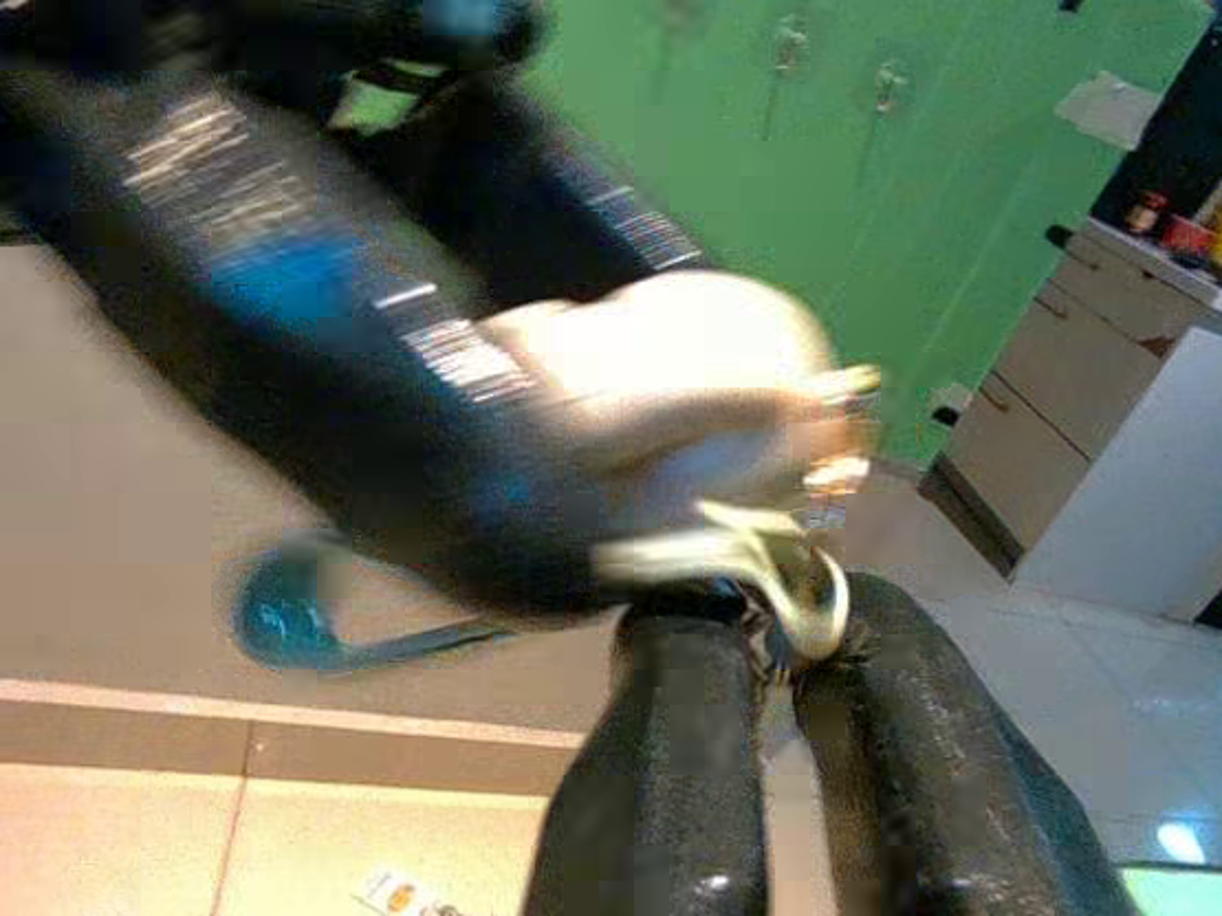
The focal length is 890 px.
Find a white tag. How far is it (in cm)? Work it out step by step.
Position in the image: (393, 892)
Edge pixels: (368, 877), (422, 912)
Size in the image = √((422 − 368)² + (912 − 877)²) = 64 px
Actual size ≈ 6.7 cm
Depth = focal length × actual size / size in the image = 890 × 6.7 / 64 = 93.2 cm
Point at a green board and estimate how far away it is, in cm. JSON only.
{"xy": [903, 219], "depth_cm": 76.8}
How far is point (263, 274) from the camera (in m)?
0.072
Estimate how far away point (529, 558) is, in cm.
7.4
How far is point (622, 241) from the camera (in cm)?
11.2
